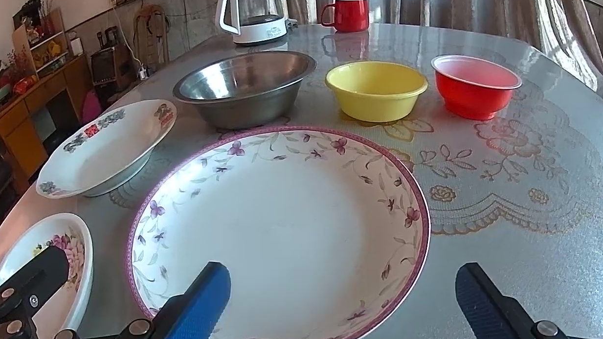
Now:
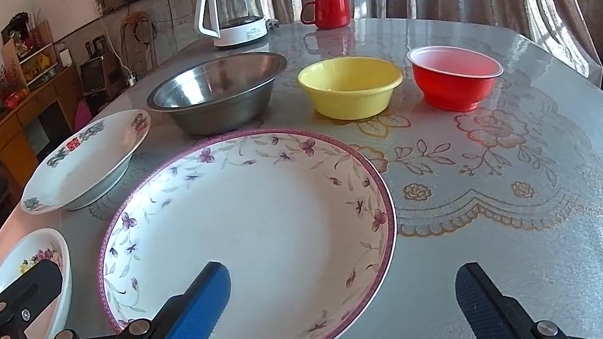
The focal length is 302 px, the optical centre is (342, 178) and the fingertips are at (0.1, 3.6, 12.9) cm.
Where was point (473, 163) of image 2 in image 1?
[493, 169]
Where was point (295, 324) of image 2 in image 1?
[334, 312]
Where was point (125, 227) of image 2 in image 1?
[154, 215]
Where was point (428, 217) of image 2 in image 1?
[454, 217]
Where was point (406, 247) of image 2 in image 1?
[436, 243]
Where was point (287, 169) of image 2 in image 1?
[318, 165]
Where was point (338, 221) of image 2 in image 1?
[371, 217]
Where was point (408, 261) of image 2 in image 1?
[437, 256]
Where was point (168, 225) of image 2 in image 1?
[198, 215]
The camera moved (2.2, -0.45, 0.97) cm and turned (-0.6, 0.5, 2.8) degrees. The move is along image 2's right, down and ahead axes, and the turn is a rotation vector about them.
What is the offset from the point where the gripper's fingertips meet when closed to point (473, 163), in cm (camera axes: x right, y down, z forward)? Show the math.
In image 1: (493, 169)
Lens distortion: too large to triangulate
Depth by eye ~ 25.1 cm
Right of the camera ~ 11.7 cm
Down from the camera ~ -1.4 cm
Offset = (right, down, depth) - fingertips = (11.7, -1.4, 25.1) - (0.1, 3.6, 12.9) = (11.6, -5.0, 12.2) cm
Between the fingers? no
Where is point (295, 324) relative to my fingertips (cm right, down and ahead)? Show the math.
In image 1: (334, 312)
Lens distortion: too large to triangulate
Depth by eye ~ 14.6 cm
Right of the camera ~ -2.5 cm
Down from the camera ~ 7.7 cm
Offset = (right, down, depth) - fingertips = (-2.5, 7.7, 14.6) - (0.1, 3.6, 12.9) = (-2.6, 4.1, 1.7) cm
Between the fingers? no
